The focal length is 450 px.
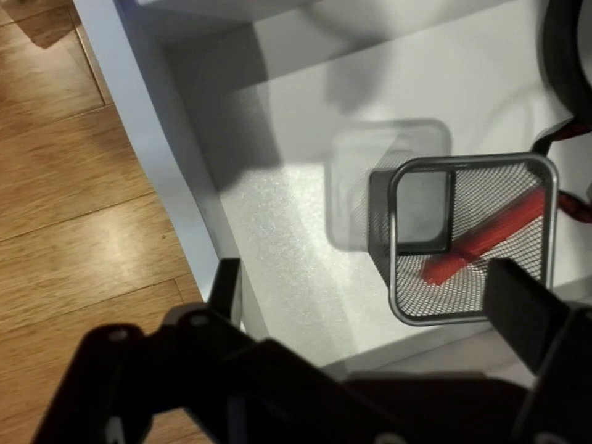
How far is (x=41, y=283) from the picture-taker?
2.244ft

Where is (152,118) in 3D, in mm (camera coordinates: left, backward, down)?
(67, -210, -49)

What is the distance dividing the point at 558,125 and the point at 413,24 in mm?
144

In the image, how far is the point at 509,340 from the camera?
5.72 inches

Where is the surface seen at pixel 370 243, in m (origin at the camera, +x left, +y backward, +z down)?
(-0.061, -0.374, 0.017)

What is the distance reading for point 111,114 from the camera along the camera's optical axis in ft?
2.12

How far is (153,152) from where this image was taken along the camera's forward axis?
0.699ft

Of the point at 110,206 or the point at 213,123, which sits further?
the point at 110,206

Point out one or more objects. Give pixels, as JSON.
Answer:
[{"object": "black ring", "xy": [560, 56]}]

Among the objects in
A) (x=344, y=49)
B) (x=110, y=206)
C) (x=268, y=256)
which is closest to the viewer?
(x=344, y=49)

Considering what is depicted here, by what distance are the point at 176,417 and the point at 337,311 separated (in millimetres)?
516

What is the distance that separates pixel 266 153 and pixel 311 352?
0.17m

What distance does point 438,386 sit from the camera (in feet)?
0.31

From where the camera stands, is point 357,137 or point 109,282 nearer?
point 357,137

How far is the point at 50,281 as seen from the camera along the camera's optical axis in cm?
68.5

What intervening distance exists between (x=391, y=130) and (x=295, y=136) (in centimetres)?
7.6

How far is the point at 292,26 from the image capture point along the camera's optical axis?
1.084ft

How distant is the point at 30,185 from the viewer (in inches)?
25.75
